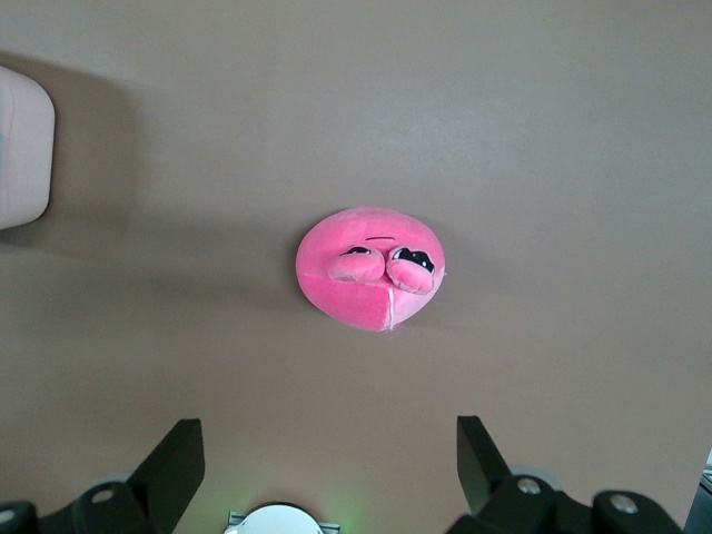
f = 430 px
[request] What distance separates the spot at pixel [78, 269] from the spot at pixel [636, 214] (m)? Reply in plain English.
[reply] Roughly 0.816m in a straight line.
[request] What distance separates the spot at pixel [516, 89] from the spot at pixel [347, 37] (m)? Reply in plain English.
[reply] Roughly 0.237m in a straight line.
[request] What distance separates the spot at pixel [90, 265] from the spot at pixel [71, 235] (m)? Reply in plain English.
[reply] Roughly 0.049m in a straight line.
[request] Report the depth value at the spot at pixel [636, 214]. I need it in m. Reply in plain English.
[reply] 0.617m from the camera.
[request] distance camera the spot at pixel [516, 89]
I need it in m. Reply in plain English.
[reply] About 0.579m.
